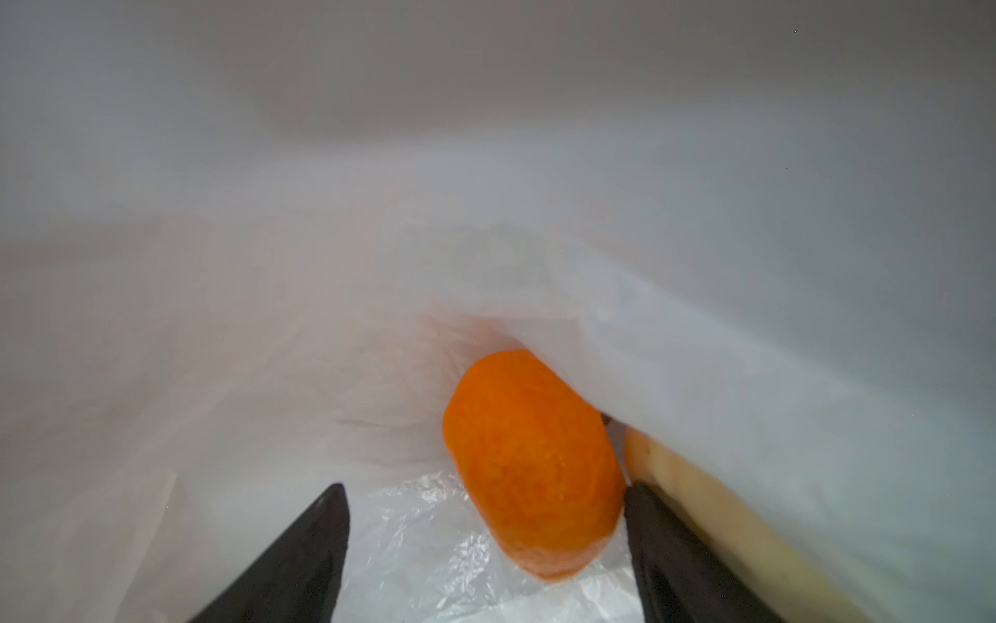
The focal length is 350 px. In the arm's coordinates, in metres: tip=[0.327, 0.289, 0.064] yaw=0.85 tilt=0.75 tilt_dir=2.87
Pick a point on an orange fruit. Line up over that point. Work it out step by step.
Orange fruit: pixel (530, 458)
Spot straight below the gripper: (490, 504)
Offset right in the picture: about 0.012 m
Offset up in the picture: about 0.012 m
Picture right, in the arm's axes = (cos(yaw), sin(yaw)) = (cos(0.85), sin(0.85)) = (0.660, 0.751)
Picture up, in the arm's axes = (-sin(yaw), cos(yaw)) = (-0.751, 0.660)
Move = offset right * picture right + offset up * picture up = 0.012 * (0.660, 0.751) + 0.012 * (-0.751, 0.660) = (-0.001, 0.017) m
Goal = tip + move = (0.327, 0.289) + (-0.001, 0.017) = (0.326, 0.306) m
Distance to move = sqrt((-0.001)^2 + 0.017^2) = 0.017 m
Lined up to begin with (within 0.02 m)? 0.017 < 0.02, so yes
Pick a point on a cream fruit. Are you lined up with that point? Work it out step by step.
Cream fruit: pixel (696, 497)
Spot straight below the gripper: (490, 504)
Offset right in the picture: about 0.049 m
Offset up in the picture: about 0.007 m
Picture right, in the arm's axes = (cos(yaw), sin(yaw)) = (cos(0.85), sin(0.85)) = (0.660, 0.751)
Picture up, in the arm's axes = (-sin(yaw), cos(yaw)) = (-0.751, 0.660)
Move = offset right * picture right + offset up * picture up = 0.049 * (0.660, 0.751) + 0.007 * (-0.751, 0.660) = (0.027, 0.041) m
Goal = tip + move = (0.327, 0.289) + (0.027, 0.041) = (0.354, 0.330) m
Distance to move = sqrt(0.027^2 + 0.041^2) = 0.049 m
Lined up (within 0.02 m)? 0.049 >= 0.02, so no
